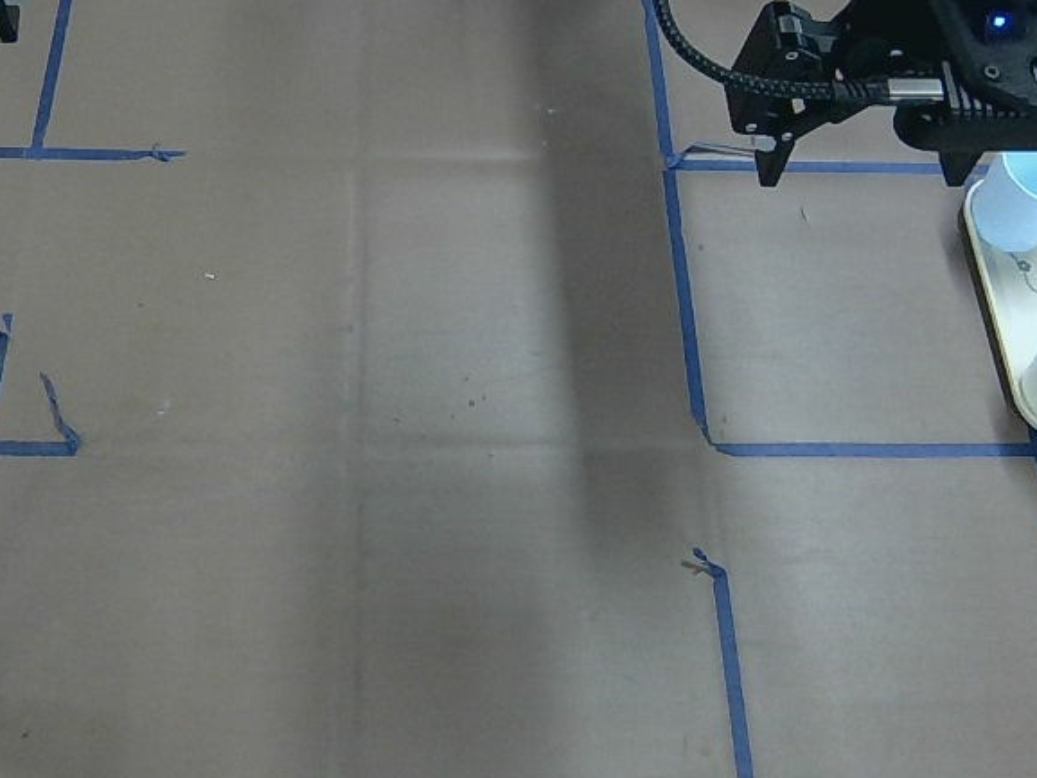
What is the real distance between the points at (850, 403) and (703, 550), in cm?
16.0
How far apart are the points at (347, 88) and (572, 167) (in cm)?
19.1
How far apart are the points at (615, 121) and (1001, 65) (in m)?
0.566
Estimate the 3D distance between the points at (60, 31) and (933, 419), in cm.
74.0
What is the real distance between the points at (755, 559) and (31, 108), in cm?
63.8
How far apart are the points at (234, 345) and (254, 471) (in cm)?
9.7
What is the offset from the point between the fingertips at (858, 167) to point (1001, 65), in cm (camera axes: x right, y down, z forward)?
-0.8, -2.2, -18.1
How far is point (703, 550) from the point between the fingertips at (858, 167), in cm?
32.1
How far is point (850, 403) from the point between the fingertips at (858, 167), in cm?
32.2
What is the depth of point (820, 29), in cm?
52.6
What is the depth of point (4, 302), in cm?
89.9
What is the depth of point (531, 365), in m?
0.886
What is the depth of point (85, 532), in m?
0.819
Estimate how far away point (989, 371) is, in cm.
90.5
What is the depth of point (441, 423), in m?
0.865
